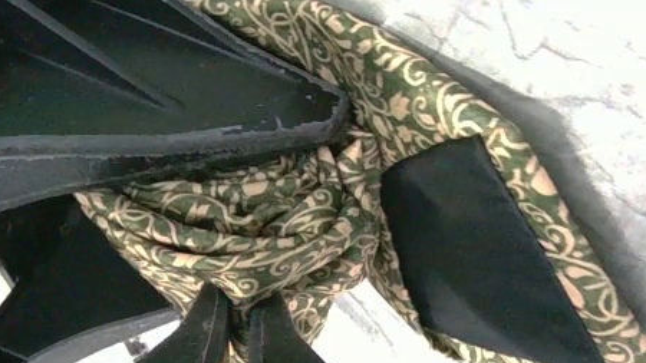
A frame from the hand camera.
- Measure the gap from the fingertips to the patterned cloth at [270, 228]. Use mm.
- About 26 mm.
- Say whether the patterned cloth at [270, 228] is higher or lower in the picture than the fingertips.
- Higher.
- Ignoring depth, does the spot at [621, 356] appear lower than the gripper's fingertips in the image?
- Yes.
